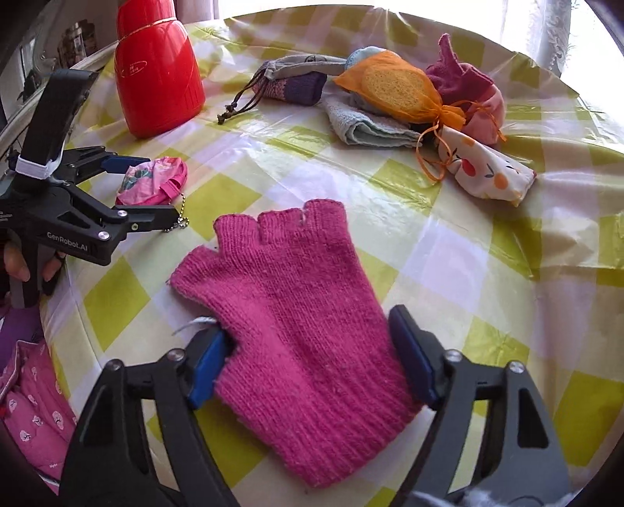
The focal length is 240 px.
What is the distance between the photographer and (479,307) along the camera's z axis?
0.13 metres

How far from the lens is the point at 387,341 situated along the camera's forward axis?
4.12 inches

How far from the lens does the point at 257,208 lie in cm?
17.4

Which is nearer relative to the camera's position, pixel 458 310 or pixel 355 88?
pixel 458 310

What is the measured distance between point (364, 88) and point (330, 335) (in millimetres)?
245

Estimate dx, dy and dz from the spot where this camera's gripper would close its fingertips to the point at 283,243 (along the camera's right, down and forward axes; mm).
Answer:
(-20, -36, 8)

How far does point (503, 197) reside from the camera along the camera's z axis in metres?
0.16

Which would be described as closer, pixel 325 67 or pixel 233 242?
pixel 233 242

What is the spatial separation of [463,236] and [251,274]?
15.4 centimetres

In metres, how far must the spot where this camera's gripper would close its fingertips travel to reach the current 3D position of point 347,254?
0.03

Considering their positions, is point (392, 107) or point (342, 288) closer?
point (342, 288)

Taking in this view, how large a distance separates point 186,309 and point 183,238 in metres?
0.06

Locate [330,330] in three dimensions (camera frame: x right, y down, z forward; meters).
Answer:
(0.007, 0.042, 0.109)

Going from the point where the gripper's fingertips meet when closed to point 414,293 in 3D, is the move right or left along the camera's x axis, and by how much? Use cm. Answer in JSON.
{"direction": "right", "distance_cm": 5.8}

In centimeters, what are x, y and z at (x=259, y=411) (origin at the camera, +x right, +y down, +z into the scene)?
(-2.3, 6.9, 7.8)

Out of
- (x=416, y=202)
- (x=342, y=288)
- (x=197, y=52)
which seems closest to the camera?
(x=342, y=288)

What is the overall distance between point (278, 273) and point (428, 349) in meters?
0.08

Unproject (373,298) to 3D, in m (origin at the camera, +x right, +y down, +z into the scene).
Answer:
(0.030, 0.029, 0.120)

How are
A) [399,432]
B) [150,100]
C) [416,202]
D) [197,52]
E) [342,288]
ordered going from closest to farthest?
1. [399,432]
2. [342,288]
3. [416,202]
4. [150,100]
5. [197,52]

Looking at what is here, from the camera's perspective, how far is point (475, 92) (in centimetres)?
19.9

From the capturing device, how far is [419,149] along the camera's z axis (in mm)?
230

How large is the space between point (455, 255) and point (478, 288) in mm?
29

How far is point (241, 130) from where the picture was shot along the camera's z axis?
0.833ft

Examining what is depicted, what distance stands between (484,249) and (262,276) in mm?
163

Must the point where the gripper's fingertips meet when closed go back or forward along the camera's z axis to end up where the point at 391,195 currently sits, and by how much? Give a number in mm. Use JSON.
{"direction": "forward", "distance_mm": 55}

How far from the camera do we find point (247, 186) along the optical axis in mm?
190

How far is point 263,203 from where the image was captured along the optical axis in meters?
0.18
